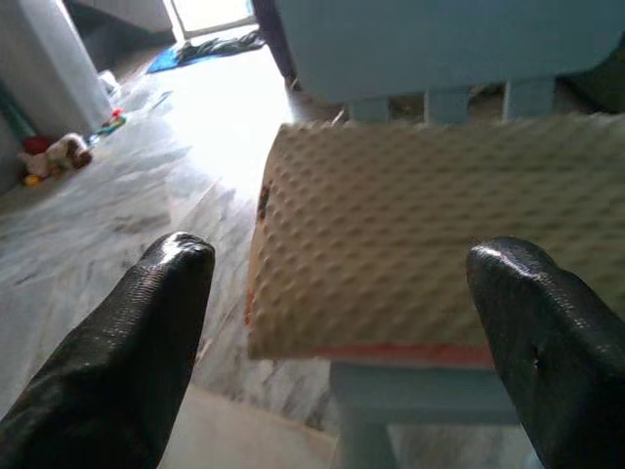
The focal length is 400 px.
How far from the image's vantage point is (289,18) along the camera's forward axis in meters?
0.425

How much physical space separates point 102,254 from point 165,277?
1140mm

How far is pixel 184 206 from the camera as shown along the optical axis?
1.163 meters

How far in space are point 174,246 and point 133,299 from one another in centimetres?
2.4

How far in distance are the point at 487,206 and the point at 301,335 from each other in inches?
7.95

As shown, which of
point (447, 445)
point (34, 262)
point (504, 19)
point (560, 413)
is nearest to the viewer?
point (560, 413)

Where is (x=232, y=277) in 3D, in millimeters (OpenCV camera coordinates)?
(-198, 99, 932)

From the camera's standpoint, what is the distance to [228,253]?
3.253ft

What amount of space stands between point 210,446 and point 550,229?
63.2cm

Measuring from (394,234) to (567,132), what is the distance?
8.73 inches

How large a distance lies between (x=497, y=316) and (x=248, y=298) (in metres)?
0.319

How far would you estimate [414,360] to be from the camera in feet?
1.131

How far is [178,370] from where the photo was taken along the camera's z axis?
3.09 inches

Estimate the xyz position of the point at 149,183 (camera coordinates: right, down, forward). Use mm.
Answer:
(-546, -171, 1293)

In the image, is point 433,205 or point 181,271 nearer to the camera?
point 181,271

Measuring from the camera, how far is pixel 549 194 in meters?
0.355

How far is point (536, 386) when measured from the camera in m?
0.072

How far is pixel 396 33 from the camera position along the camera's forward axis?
422 mm

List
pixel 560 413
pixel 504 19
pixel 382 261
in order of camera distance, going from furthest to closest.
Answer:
pixel 504 19 → pixel 382 261 → pixel 560 413

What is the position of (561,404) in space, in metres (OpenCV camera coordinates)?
(0.040, 0.028, 0.065)

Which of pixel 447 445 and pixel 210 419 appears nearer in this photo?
pixel 447 445

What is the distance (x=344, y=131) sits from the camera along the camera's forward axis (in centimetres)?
46.0

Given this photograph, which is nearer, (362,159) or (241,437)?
(362,159)
